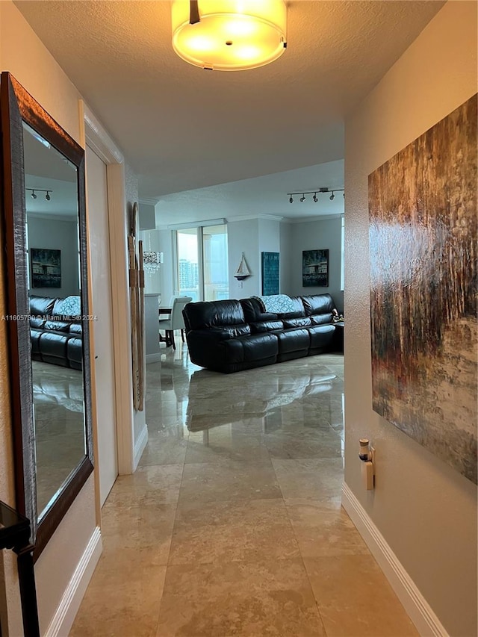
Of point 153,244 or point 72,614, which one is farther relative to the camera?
point 153,244

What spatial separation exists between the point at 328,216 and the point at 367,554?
8215mm

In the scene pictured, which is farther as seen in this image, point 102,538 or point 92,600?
point 102,538

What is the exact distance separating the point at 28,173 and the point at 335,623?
2064 mm

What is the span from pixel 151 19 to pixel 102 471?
2368 millimetres

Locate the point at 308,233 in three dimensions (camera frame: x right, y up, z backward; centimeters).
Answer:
(157, 194, -987)

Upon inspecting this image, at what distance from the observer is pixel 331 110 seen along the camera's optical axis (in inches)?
89.6

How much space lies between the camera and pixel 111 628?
5.67 feet

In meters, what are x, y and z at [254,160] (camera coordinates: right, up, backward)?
(0.11, 1.18, -3.24)

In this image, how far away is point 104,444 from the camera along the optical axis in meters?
2.73

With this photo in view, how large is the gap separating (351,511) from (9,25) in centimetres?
268

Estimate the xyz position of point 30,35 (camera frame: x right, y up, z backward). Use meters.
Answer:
(-0.73, 0.99, -1.52)

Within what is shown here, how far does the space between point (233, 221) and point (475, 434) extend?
8.85 meters

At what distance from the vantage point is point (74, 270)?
1.93 m

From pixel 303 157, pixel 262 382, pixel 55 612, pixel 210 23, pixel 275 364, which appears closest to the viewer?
pixel 210 23

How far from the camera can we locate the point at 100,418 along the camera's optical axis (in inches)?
103

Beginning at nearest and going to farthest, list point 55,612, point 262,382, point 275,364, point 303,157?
1. point 55,612
2. point 303,157
3. point 262,382
4. point 275,364

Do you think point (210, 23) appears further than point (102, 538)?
No

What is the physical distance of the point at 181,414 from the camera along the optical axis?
450 cm

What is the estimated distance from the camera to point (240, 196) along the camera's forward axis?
7.41 metres

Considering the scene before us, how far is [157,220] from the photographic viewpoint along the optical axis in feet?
33.2

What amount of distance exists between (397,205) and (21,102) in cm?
138

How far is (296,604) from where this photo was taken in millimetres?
1838
